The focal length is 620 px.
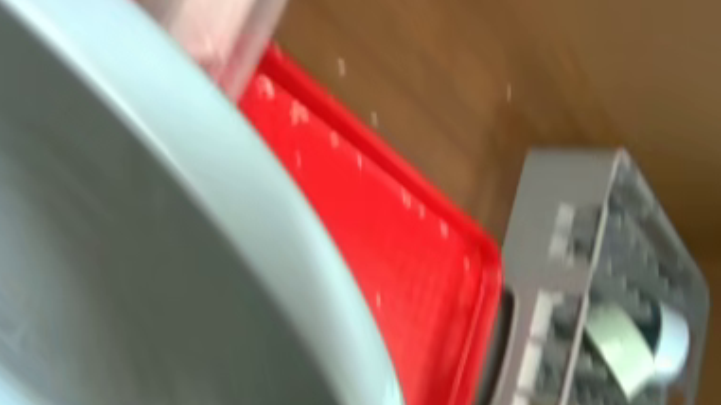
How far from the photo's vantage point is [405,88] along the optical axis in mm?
525

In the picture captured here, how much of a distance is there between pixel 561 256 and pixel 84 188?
21.77 inches

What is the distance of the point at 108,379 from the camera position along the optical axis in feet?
0.417

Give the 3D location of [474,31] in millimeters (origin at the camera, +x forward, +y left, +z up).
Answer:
(598, -110, 164)

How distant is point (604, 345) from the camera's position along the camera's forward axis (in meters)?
0.623

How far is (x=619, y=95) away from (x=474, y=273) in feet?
1.240

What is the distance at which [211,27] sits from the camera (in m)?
0.305

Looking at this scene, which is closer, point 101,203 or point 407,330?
point 101,203

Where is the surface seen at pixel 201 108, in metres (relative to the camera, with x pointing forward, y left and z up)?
(0.074, 0.018, 0.011)

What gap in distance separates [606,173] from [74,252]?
0.578 m

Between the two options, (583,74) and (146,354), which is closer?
(146,354)

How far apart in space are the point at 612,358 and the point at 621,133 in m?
0.387

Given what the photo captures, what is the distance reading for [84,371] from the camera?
0.425 ft

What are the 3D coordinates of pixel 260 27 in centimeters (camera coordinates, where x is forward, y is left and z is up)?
(29.1, 4.5, 7.9)

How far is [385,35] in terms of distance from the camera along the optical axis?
50.7 cm

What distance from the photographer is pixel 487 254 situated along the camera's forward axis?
60.0 centimetres

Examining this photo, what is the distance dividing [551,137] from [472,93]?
173mm

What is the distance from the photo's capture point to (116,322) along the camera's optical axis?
12.1 centimetres

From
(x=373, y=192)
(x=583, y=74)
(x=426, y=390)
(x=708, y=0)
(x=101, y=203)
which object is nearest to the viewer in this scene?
(x=101, y=203)

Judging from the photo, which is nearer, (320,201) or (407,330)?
(320,201)

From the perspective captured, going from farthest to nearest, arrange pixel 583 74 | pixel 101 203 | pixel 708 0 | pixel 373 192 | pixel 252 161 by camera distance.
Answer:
pixel 583 74 > pixel 708 0 > pixel 373 192 > pixel 101 203 > pixel 252 161

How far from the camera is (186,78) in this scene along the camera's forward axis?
75 millimetres

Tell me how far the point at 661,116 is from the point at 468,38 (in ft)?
1.245
